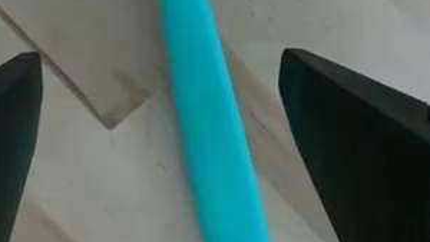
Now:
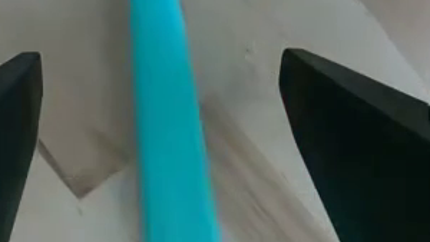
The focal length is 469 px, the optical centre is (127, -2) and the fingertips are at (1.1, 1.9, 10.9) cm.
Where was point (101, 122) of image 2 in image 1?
[125, 65]
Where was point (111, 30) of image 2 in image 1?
out of view
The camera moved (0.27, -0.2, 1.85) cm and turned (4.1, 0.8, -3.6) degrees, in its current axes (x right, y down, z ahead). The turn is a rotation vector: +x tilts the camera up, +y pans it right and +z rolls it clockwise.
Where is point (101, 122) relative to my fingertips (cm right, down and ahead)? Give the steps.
In image 1: (125, 65)
Lens distortion: small
With the camera's turn undone = (125, 65) rotated by (-4.1, -0.8, 3.6) degrees = (113, 99)
Parallax in y = 99 − 122 = -23 px
Pixels from centre = 99 − (-2) = 101 px
Depth = (focal length × move down − pixels from centre × move ahead) ÷ parallax = (469 × (-0.2) − 101 × 1.85) ÷ (-23) = (-93.8 − 186.85) ÷ (-23) = -280.65 ÷ (-23) = 12.2 cm
Right of the camera = (x − centre x) × depth ÷ focal length = (101 − 127) × 12.2 ÷ 469 = -0.7 cm
Down from the camera = (y − centre y) × depth ÷ focal length = (122 − (-2)) × 12.2 ÷ 469 = 3.2 cm
Offset = (right, down, depth) − fingertips = (-0.7, 3.2, 12.2) − (1.1, 1.9, 10.9) = (-1.8, 1.3, 1.3) cm
Between the fingers? maybe
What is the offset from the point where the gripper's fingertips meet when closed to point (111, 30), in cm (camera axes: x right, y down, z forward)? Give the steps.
In image 1: out of view, so can't triangulate
Depth ≈ 11.7 cm
Right of the camera = (x − centre x) × depth ÷ focal length = (111 − 127) × 11.7 ÷ 469 = -0.4 cm
Down from the camera = (y − centre y) × depth ÷ focal length = (30 − (-2)) × 11.7 ÷ 469 = 0.8 cm
Offset = (right, down, depth) − fingertips = (-0.4, 0.8, 11.7) − (1.1, 1.9, 10.9) = (-1.5, -1.1, 0.8) cm
Between the fingers? maybe
